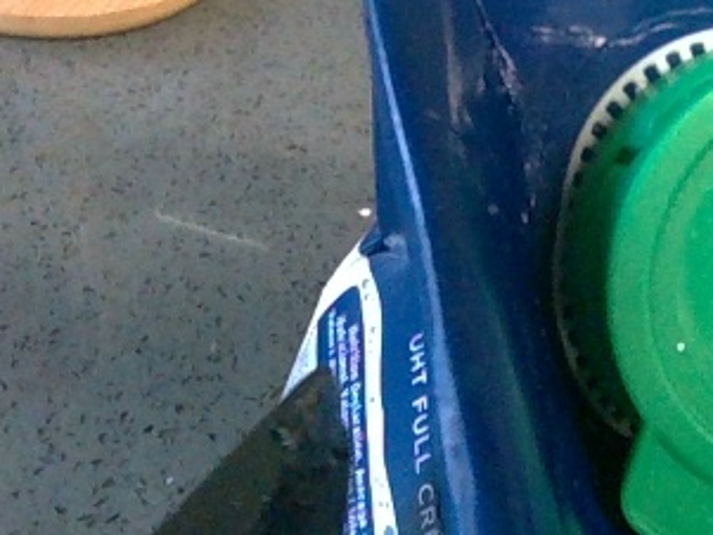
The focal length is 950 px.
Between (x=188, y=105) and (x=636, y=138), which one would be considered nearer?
(x=636, y=138)

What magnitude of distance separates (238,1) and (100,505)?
0.639ft

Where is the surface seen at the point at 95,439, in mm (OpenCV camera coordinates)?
(-59, 39, 233)

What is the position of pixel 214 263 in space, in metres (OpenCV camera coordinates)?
(-0.038, -0.002, 0.270)

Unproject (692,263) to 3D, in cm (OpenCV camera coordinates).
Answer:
(2.4, 0.0, 6.5)

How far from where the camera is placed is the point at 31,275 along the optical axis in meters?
0.259

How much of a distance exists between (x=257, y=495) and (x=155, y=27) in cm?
27.6

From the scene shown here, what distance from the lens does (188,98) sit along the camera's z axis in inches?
12.23

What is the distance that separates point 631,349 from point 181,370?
0.193m

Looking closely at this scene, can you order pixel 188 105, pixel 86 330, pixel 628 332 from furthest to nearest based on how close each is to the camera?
pixel 188 105 > pixel 86 330 > pixel 628 332

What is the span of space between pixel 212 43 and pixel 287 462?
0.265 meters

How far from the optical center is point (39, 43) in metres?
0.317

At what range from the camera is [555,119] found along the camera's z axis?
0.252 feet

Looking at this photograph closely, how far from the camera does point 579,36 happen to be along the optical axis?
7.6 cm

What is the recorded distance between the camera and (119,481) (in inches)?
8.93

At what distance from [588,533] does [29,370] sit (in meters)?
0.199

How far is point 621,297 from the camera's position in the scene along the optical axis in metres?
0.065

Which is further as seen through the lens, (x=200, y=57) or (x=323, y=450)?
(x=200, y=57)

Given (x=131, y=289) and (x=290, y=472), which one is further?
(x=131, y=289)

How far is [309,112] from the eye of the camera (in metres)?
0.316

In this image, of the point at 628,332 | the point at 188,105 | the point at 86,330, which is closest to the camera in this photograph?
the point at 628,332

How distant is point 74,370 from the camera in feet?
0.797

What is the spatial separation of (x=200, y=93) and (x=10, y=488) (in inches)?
5.49
